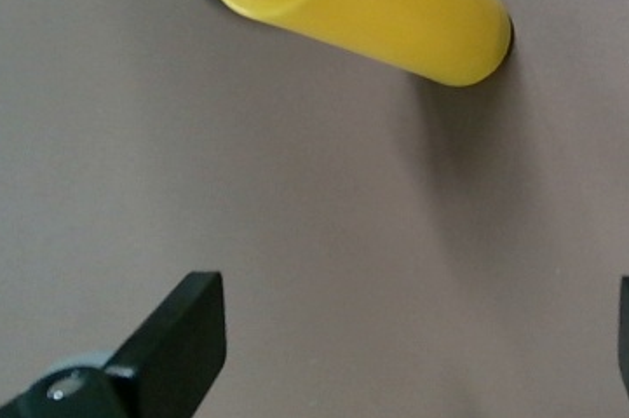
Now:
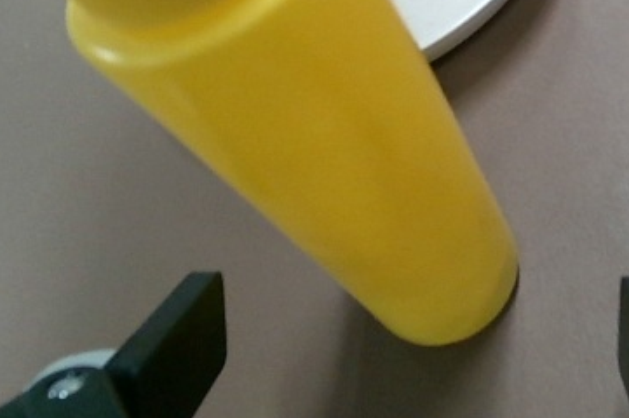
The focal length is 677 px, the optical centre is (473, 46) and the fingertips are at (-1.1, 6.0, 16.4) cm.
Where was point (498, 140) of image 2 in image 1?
out of view
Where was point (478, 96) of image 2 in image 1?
out of view
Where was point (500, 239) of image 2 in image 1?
[493, 10]
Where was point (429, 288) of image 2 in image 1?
[460, 53]
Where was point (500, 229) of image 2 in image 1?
[491, 3]
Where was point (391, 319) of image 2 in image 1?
[443, 78]
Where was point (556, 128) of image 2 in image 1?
out of view
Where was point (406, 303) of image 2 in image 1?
[450, 67]
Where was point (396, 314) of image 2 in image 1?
[445, 74]
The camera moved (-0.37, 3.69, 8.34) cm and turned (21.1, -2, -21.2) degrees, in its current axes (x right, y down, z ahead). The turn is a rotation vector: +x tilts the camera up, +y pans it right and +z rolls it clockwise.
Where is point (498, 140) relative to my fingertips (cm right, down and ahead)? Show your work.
In image 1: out of view, so can't triangulate
Depth by eye ~ 23.3 cm
Right of the camera = (x - centre x) * depth / focal length = (498 - 473) * 23.3 / 677 = 0.9 cm
Down from the camera = (y - centre y) * depth / focal length = (140 - 46) * 23.3 / 677 = 3.2 cm
Offset = (right, down, depth) - fingertips = (0.9, 3.2, 23.3) - (-1.1, 6.0, 16.4) = (2.0, -2.8, 6.9) cm
Would closing now pinch that exact spot? no
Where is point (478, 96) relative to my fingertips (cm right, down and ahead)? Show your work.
In image 1: out of view, so can't triangulate
Depth by eye ~ 24.7 cm
Right of the camera = (x - centre x) * depth / focal length = (478 - 473) * 24.7 / 677 = 0.2 cm
Down from the camera = (y - centre y) * depth / focal length = (96 - 46) * 24.7 / 677 = 1.8 cm
Offset = (right, down, depth) - fingertips = (0.2, 1.8, 24.7) - (-1.1, 6.0, 16.4) = (1.3, -4.2, 8.3) cm
Would closing now pinch that exact spot? no
